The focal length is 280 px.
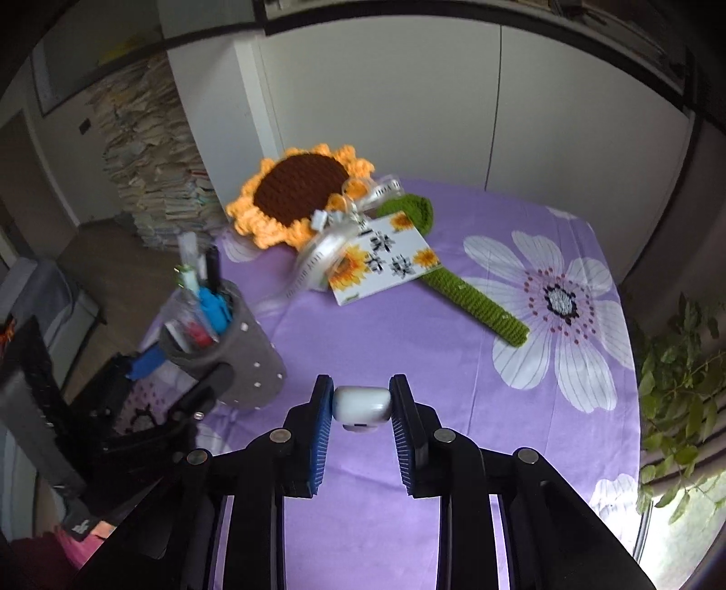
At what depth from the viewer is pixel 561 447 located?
17.3cm

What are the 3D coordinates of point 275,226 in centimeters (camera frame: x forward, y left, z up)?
(32.1, 10.4, 10.3)

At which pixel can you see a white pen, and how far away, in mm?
(363, 404), 108 mm

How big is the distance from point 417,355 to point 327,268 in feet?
0.382

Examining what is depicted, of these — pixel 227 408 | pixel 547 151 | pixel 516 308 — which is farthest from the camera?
pixel 547 151

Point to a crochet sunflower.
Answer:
(299, 191)

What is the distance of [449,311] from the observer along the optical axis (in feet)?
0.882

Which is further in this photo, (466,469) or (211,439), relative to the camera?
(211,439)

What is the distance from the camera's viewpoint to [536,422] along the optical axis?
0.192 meters

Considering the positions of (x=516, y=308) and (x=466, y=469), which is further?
(x=516, y=308)

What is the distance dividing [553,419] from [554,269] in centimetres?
18.9

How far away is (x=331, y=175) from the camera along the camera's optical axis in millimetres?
324

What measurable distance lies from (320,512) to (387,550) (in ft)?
0.194

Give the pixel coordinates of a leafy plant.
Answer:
(680, 386)

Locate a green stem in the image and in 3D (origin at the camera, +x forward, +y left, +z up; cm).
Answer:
(476, 300), at (24.7, -10.8, 1.0)

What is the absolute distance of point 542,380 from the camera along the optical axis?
0.213 m

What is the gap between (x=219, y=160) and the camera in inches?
24.94

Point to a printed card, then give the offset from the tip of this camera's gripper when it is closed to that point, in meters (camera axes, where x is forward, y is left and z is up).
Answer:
(385,259), offset (0.148, -0.024, 0.088)

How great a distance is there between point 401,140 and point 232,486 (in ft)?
2.179

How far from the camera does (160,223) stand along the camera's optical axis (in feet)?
3.572

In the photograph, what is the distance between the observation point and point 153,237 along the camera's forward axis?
1.207m

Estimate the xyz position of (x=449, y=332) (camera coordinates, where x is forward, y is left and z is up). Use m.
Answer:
(0.255, -0.083, -0.021)
